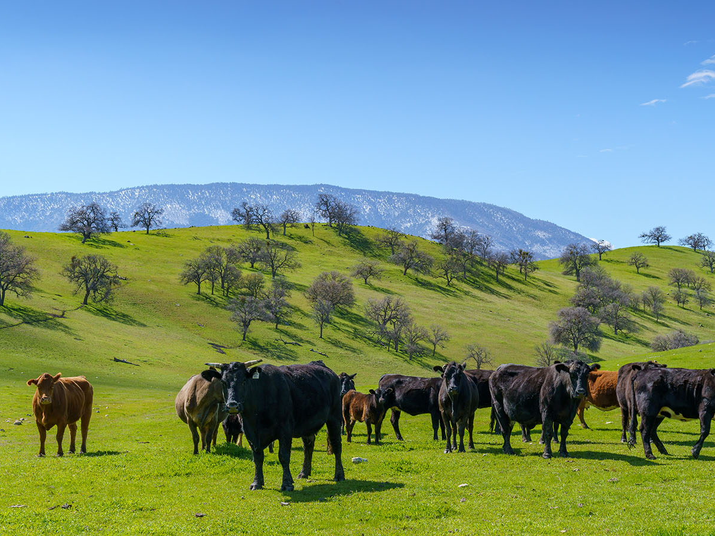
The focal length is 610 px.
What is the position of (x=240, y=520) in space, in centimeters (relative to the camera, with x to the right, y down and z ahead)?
(-227, 494, 1196)

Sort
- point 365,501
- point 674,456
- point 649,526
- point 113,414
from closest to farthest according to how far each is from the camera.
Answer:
1. point 649,526
2. point 365,501
3. point 674,456
4. point 113,414

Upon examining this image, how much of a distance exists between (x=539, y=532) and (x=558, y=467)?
6.56 meters

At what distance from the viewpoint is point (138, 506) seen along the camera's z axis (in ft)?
43.9

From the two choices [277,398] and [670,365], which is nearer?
[277,398]

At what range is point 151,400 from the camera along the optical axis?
5097 cm

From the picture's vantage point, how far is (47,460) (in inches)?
754

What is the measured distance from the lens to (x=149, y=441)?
26.9 meters

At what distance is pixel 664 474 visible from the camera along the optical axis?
15.3 m

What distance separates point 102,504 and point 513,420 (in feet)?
43.9

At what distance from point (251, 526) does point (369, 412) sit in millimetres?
12845

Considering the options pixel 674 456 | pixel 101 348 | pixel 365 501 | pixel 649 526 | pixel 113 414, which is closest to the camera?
pixel 649 526

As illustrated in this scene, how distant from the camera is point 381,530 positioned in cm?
1126

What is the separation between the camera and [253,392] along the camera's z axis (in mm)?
14499

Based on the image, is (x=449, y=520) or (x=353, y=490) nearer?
(x=449, y=520)

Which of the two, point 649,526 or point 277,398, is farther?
point 277,398

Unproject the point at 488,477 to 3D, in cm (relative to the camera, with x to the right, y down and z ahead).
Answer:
(347, 555, 1588)

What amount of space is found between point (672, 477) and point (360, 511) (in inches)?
328

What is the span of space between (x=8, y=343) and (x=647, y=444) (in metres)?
77.8

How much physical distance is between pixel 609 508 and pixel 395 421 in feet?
45.6

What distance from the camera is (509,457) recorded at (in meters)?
19.2

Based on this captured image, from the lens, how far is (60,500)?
1405 cm

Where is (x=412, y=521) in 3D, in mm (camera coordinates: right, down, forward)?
(1079, 4982, 11858)
